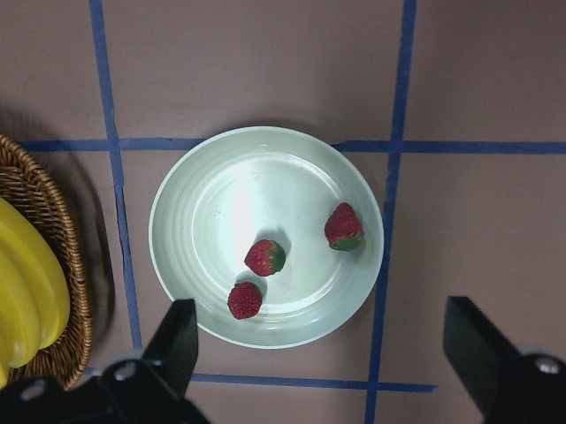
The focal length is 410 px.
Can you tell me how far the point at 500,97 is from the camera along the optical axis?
0.318m

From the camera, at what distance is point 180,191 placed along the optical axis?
34.1 centimetres

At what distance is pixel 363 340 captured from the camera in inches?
15.49

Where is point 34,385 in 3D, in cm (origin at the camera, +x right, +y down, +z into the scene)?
(-5.7, 3.9, 9.2)

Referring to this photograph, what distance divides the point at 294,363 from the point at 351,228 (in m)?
0.165

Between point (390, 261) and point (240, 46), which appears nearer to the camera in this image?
point (240, 46)

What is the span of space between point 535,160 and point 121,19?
13.54 inches

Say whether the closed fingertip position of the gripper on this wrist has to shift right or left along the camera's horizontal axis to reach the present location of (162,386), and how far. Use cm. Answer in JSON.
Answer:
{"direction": "left", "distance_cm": 4.0}

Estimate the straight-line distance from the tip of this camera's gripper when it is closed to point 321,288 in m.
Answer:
0.216

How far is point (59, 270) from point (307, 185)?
0.740 feet

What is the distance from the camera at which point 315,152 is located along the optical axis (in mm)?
324

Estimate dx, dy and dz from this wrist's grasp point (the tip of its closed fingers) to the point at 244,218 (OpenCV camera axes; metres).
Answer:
(-0.051, -0.031, 0.199)

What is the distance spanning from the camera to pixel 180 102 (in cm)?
33.5

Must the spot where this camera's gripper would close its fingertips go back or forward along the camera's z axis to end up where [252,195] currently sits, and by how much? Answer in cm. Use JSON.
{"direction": "forward", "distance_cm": 19.2}

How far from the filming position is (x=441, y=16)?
0.302 metres

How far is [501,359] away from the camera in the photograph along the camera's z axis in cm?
10.7

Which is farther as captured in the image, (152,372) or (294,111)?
(294,111)

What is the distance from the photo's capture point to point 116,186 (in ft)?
1.188

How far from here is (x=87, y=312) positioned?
0.361 m

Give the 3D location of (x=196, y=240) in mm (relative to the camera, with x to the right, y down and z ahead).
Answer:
(-82, 27, 365)

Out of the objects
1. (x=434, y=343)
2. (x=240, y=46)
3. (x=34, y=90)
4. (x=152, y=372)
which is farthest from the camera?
(x=434, y=343)

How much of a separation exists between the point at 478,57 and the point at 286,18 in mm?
147

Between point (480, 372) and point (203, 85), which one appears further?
point (203, 85)

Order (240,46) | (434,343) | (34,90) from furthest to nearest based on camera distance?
(434,343) > (34,90) > (240,46)

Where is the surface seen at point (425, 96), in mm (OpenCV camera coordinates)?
(105, -88, 321)

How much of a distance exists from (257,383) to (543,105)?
1.173ft

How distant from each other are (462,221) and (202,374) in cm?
29.2
